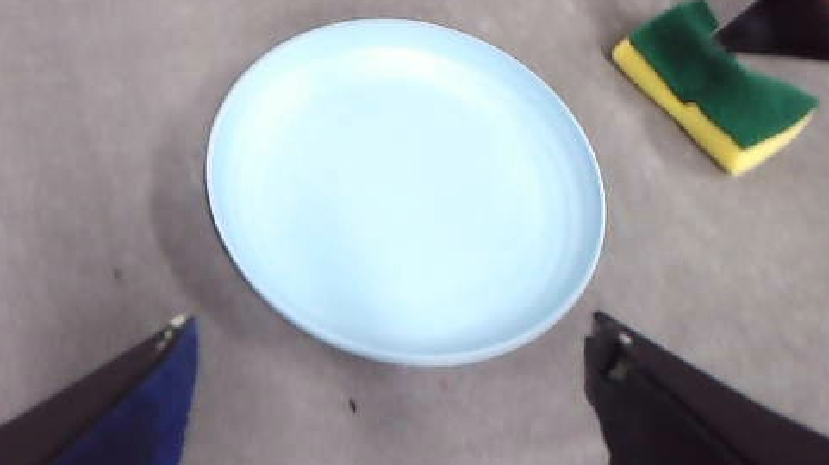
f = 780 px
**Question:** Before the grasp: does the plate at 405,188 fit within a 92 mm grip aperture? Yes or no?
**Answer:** No

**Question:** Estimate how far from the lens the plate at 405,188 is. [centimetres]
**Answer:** 40.8 cm

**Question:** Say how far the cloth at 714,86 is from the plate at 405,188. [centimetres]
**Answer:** 19.3 cm

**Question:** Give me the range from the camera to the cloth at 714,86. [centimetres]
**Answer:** 45.2 cm

